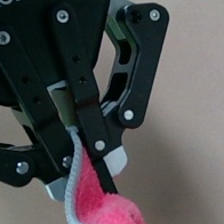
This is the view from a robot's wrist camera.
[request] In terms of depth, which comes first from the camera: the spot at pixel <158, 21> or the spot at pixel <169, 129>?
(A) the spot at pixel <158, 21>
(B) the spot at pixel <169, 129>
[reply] A
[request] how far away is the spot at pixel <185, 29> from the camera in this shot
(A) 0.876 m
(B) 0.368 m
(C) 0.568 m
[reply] C
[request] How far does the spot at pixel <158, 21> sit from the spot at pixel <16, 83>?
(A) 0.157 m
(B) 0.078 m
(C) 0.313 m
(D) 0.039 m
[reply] B
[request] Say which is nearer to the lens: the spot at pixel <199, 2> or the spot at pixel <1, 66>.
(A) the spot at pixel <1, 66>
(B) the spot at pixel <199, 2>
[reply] A
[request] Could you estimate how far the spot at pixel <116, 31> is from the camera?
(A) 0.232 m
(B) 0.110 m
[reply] A
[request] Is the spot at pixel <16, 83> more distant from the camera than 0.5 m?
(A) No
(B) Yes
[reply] A
